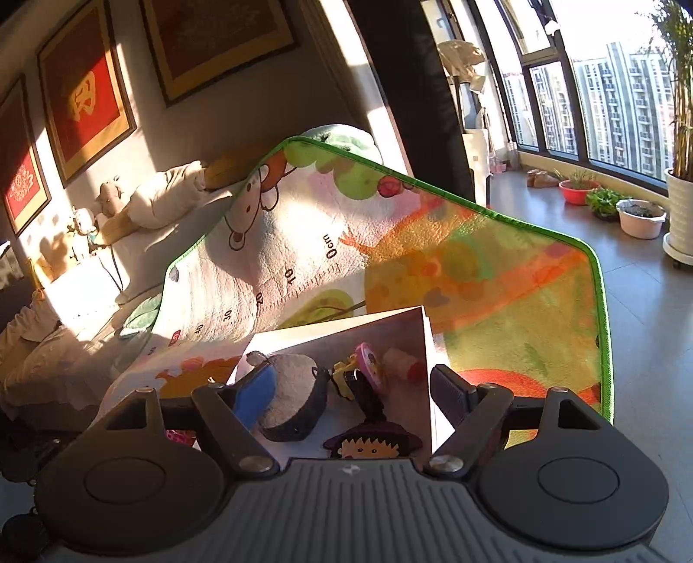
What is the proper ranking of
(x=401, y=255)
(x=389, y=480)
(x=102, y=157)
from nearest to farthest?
(x=389, y=480) < (x=401, y=255) < (x=102, y=157)

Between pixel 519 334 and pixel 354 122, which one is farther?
pixel 354 122

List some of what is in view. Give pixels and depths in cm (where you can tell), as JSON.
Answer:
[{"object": "box", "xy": [416, 329]}, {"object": "plush", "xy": [295, 399], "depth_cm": 27.0}]

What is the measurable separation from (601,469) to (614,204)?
7.059 feet

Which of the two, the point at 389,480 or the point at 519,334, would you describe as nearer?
the point at 389,480

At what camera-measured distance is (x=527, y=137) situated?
9.265 feet

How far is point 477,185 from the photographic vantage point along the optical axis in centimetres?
130.3

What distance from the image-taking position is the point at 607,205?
1.46 meters

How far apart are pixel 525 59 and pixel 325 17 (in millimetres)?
2542

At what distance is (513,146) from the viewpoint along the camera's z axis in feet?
9.86

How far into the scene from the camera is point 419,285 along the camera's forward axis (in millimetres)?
474

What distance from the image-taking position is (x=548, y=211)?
1.87 meters

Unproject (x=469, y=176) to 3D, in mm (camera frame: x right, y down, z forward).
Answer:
(442, -436, 1096)

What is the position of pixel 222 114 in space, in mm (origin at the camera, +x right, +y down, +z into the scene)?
(-581, -804, 1220)

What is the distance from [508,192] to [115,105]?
112.62 inches

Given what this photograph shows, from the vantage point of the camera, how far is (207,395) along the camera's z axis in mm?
87

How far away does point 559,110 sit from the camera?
2080mm

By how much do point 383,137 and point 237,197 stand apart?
0.43 m
